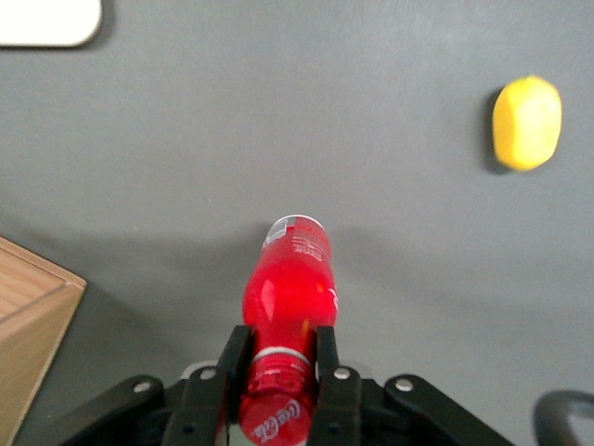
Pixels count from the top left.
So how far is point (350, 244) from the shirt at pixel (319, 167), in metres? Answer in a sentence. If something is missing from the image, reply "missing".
missing
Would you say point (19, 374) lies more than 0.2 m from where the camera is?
yes
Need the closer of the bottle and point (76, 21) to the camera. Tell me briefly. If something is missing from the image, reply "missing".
Looks like the bottle.
